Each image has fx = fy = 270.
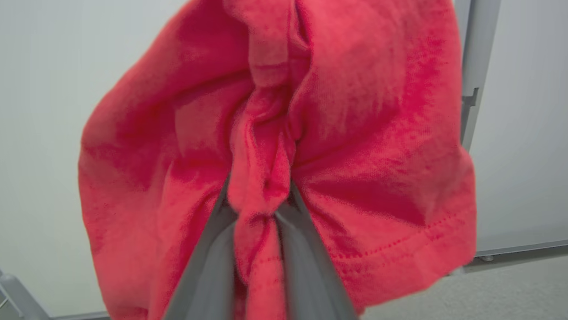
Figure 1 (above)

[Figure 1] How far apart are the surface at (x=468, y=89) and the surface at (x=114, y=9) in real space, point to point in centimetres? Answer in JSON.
{"result_cm": 60.7}
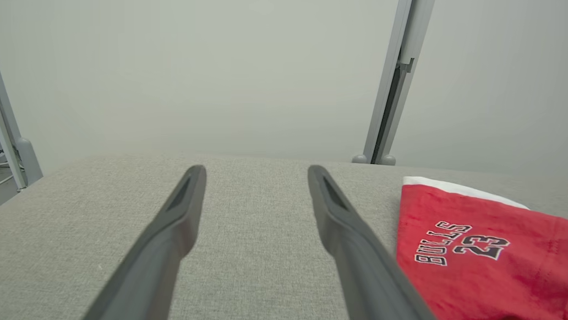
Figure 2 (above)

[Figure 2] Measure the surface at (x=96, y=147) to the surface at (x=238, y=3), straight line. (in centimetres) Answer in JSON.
{"result_cm": 55.8}
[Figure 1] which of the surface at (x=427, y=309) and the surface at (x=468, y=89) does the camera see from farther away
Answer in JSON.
{"result": "surface at (x=468, y=89)"}
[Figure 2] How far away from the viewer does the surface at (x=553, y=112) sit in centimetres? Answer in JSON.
{"result_cm": 72.2}
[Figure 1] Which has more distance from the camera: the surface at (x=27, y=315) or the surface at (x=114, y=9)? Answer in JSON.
{"result": "surface at (x=27, y=315)"}
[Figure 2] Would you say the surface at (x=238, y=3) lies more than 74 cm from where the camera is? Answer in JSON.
{"result": false}
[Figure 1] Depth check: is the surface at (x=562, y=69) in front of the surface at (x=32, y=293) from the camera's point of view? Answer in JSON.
{"result": true}
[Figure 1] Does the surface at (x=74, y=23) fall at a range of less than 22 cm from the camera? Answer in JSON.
{"result": false}
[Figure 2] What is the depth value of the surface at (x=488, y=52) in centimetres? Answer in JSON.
{"result_cm": 65.6}
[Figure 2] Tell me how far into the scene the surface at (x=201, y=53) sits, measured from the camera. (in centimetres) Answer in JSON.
{"result_cm": 63.1}
